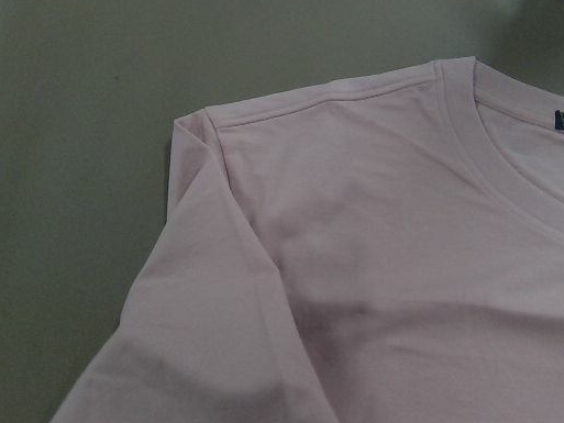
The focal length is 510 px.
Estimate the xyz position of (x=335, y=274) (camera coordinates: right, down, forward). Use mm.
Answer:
(25, 29, 240)

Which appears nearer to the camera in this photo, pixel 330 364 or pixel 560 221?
pixel 330 364

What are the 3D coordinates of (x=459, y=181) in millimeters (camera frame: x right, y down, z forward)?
(90, -15, 256)

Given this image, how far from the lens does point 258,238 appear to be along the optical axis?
248 mm

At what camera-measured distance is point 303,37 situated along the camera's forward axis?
0.297 metres

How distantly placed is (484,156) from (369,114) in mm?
64

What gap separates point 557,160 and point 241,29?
191 mm

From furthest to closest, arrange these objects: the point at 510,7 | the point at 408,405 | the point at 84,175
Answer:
the point at 510,7 > the point at 84,175 > the point at 408,405

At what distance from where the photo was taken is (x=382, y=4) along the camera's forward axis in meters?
0.305

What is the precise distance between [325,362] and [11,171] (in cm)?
18.5

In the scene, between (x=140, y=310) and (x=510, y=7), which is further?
(x=510, y=7)

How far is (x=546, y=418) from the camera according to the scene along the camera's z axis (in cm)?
21.3

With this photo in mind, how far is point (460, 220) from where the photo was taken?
24.8cm

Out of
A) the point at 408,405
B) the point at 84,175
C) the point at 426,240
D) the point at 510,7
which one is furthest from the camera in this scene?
the point at 510,7

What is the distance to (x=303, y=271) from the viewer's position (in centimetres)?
24.1

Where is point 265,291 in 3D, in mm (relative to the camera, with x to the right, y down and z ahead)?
(-7, 35, 225)

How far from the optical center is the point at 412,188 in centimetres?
25.6

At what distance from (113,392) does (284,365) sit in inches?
2.89

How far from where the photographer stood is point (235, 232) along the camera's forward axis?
0.242 meters

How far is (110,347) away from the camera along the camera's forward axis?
0.737ft

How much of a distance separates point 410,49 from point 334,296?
15.2 centimetres

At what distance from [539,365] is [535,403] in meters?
0.016

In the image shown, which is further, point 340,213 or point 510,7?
point 510,7
